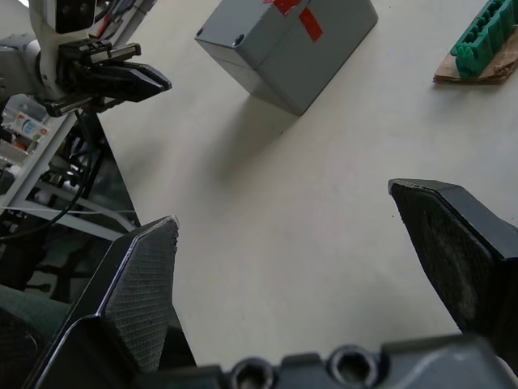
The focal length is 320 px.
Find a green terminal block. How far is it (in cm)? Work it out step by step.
Pixel: (491, 27)
Opposite edges: (470, 24), (500, 47)
Span in the image = sqrt((500 - 470)^2 + (47 - 24)^2) = 38 px
Real span ≈ 1.8 cm
Distance = focal length * real span / span in the image = 320 * 1.8 / 38 = 15.2 cm
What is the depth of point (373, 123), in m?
0.176
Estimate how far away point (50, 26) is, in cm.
25.7
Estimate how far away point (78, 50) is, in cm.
27.8
